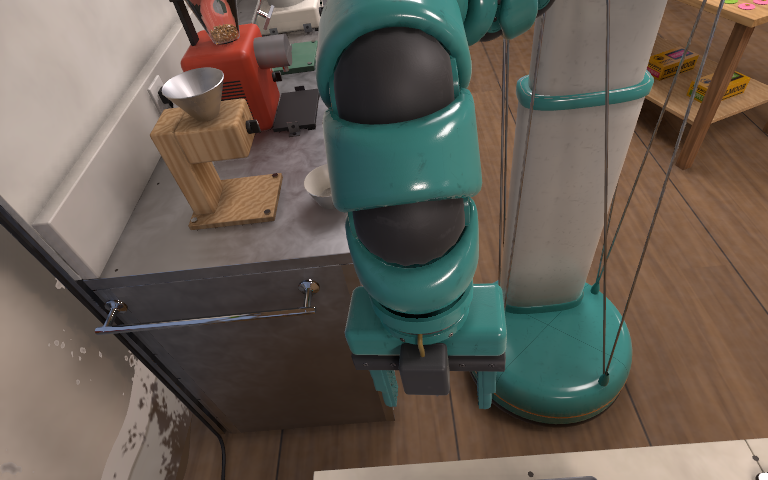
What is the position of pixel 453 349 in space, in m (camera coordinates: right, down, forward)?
(0.048, 0.075, 0.315)

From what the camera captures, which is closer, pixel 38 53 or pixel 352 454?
pixel 38 53

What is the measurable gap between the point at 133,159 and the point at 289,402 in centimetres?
84.8

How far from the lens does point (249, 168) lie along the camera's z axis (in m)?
1.199

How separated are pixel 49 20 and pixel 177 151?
408mm

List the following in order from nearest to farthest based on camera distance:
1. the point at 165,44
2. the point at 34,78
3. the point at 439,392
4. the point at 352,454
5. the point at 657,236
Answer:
the point at 439,392
the point at 34,78
the point at 165,44
the point at 352,454
the point at 657,236

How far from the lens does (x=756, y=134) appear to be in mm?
2380

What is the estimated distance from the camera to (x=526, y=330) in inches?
60.60

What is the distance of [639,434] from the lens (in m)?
1.461

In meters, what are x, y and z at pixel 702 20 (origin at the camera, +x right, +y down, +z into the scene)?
(2.294, -1.581, 3.296)

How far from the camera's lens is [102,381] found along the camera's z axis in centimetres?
120.9

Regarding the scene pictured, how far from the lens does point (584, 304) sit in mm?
1580

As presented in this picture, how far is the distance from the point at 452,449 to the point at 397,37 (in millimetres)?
1511

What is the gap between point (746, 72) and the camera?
2.779 m

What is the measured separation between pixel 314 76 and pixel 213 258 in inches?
31.27

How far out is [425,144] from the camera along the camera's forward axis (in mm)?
218

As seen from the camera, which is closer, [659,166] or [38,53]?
[38,53]

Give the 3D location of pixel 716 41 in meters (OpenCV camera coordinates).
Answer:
(2.232, -1.332, 3.071)

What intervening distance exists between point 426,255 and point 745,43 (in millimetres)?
2257

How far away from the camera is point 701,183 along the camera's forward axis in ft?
7.174

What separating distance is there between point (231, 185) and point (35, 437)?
69.4 cm

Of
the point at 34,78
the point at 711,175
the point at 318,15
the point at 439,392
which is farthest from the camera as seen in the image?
the point at 711,175

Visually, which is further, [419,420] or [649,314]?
[649,314]
